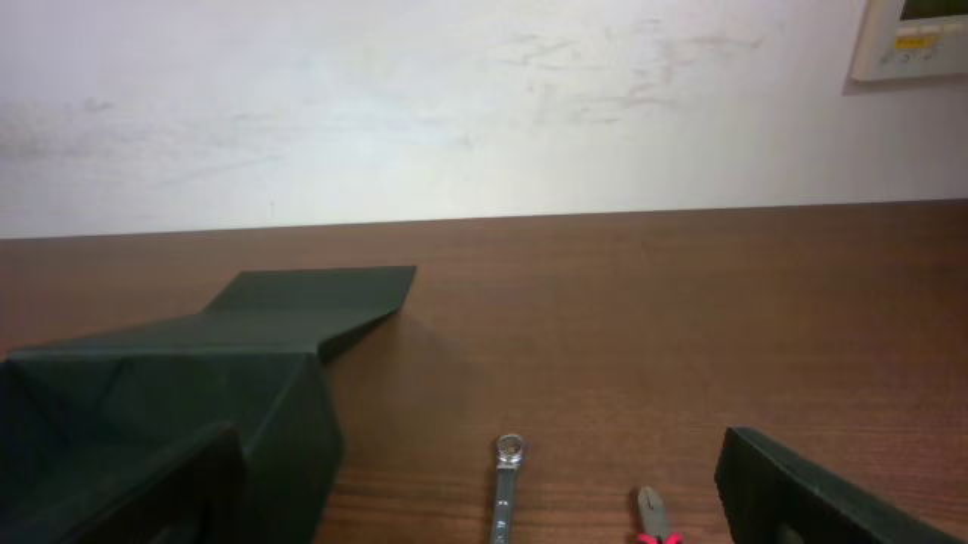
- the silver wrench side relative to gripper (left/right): right
